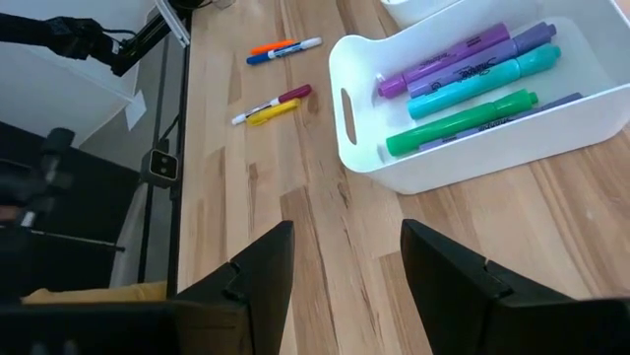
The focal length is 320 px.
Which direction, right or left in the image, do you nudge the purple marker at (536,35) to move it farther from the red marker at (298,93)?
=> right
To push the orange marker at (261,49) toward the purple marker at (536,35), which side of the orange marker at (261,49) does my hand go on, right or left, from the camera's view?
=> left
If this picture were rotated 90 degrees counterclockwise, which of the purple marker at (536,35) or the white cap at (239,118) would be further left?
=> the purple marker
